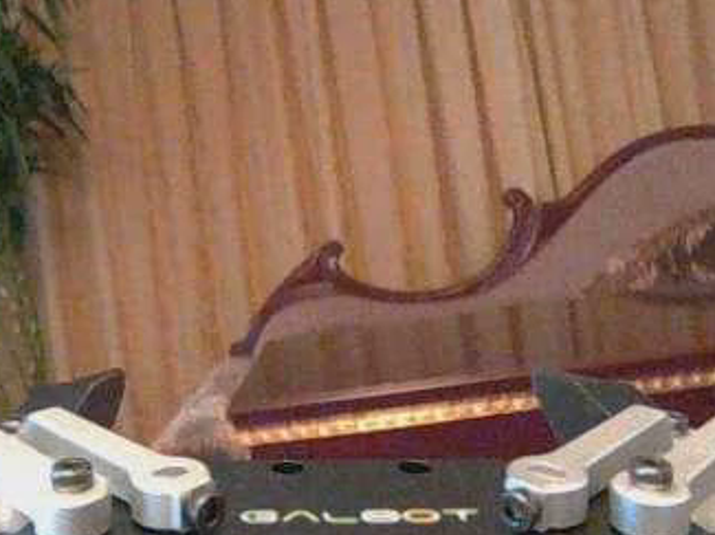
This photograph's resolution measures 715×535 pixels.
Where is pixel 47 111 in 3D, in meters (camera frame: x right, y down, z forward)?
(-1.021, -0.513, 2.747)

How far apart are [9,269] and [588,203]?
1719mm

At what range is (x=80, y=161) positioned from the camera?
3.10 m

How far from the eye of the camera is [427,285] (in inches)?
124.33

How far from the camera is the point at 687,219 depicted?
2355 millimetres

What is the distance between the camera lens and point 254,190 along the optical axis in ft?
10.23

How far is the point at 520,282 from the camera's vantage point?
2.60 m

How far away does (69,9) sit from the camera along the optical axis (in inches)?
118.74

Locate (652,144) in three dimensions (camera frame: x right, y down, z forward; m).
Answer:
(0.854, -0.363, 2.568)

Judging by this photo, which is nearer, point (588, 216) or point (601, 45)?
point (588, 216)

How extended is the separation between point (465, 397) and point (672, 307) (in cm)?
39.8

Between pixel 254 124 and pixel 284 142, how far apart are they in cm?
13.0

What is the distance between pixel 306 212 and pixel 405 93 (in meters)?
0.56

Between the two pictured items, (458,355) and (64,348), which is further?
(64,348)

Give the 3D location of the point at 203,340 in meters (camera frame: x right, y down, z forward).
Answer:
(-0.565, 0.261, 3.169)

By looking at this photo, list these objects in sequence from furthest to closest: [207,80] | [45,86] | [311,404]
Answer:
[207,80], [45,86], [311,404]

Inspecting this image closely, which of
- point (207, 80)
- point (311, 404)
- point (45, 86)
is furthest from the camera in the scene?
point (207, 80)

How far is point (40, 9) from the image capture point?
9.933ft

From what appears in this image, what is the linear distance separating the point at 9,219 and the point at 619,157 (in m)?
1.84

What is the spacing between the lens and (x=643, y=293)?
1338 mm

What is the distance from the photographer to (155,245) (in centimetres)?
313.3

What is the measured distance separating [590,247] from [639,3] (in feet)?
3.58

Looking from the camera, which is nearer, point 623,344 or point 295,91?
point 623,344
